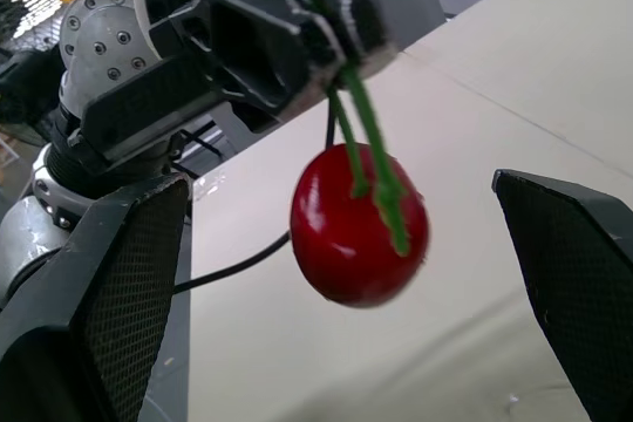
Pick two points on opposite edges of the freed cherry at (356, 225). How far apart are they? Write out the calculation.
Actual size ≈ 3.0 cm
Endpoints: (314, 160), (399, 292)
Apparent size = √((399 - 314)² + (292 - 160)²) = 157 px
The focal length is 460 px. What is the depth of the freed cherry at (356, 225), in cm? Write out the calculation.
Depth = focal length · actual size / apparent size = 460 · 3.0 / 157 = 8.8 cm
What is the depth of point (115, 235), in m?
0.07
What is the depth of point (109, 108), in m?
0.12
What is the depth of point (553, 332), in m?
0.08
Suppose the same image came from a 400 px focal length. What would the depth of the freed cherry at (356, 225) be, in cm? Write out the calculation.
Depth = focal length · actual size / apparent size = 400 · 3.0 / 157 = 7.6 cm
